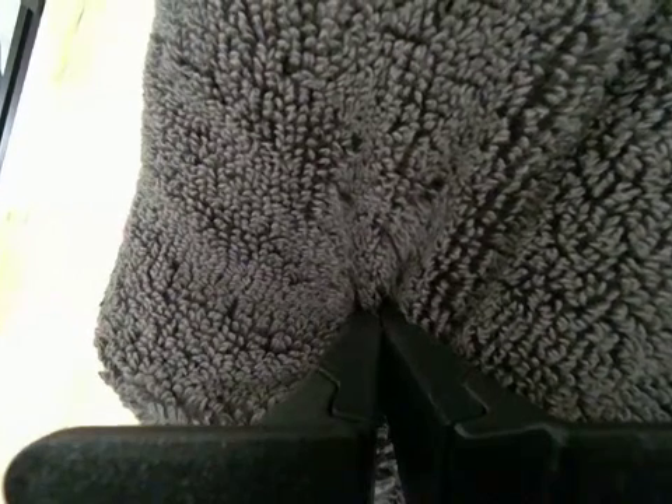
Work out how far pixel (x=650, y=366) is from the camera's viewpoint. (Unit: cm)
8.9 centimetres.

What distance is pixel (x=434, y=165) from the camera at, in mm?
93 millimetres.

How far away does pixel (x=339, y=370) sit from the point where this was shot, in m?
0.072 metres.

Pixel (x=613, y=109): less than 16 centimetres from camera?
Yes.

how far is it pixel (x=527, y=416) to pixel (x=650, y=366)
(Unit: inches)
1.9 inches.

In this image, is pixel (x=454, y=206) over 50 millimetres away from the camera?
Yes.

